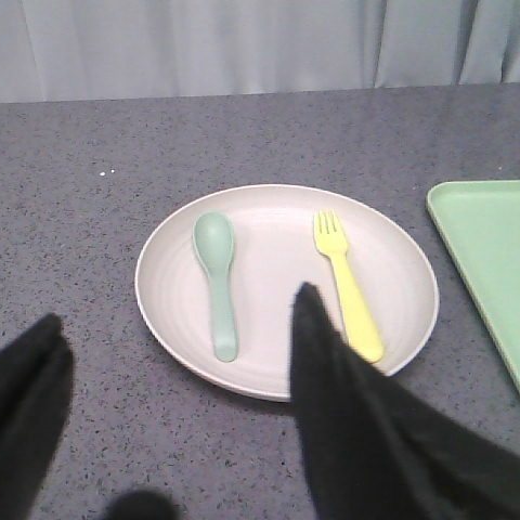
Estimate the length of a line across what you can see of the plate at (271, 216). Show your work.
Real size ≈ 21.9 cm
Opposite edges: (147, 322), (422, 253)
Size in pixels = √((422 − 147)² + (322 − 253)²) = 284 px
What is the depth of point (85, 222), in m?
0.513
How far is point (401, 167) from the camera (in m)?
0.558
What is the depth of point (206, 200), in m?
0.484
